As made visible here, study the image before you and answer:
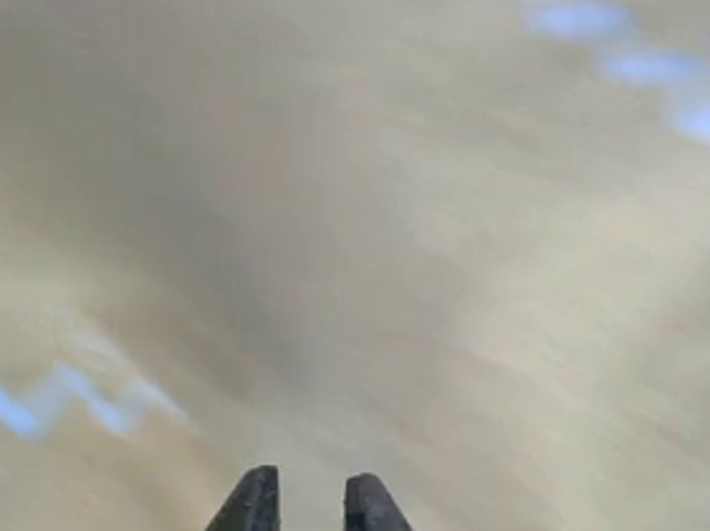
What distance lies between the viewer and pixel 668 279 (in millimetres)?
220

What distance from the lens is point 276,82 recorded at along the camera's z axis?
186mm

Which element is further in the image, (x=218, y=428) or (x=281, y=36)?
(x=218, y=428)

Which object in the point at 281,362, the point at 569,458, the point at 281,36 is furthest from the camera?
the point at 569,458

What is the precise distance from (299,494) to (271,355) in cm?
3.5

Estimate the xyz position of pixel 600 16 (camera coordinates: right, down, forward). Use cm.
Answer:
(4.7, -4.8, 19.9)

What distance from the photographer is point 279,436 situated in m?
0.211

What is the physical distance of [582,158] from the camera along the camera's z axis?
20.5 cm

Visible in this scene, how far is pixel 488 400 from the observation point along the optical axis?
0.224m

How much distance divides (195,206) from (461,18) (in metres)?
0.061

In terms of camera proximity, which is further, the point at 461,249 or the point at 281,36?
the point at 461,249

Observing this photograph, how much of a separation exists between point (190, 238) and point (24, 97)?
0.040m

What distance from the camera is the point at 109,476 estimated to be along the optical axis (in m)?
0.202

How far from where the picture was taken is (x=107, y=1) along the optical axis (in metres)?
0.175

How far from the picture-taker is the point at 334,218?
0.198 metres

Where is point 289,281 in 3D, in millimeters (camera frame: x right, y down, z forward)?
(-13, 4, 200)

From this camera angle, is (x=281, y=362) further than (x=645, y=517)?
No

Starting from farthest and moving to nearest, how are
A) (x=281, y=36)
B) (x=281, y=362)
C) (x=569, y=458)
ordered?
(x=569, y=458) → (x=281, y=362) → (x=281, y=36)

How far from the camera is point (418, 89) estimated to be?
193 mm

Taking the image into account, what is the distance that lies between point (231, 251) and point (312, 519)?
67 mm

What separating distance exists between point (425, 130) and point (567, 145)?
0.030 metres

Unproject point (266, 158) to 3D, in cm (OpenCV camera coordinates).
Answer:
(-1.7, -2.0, 19.0)
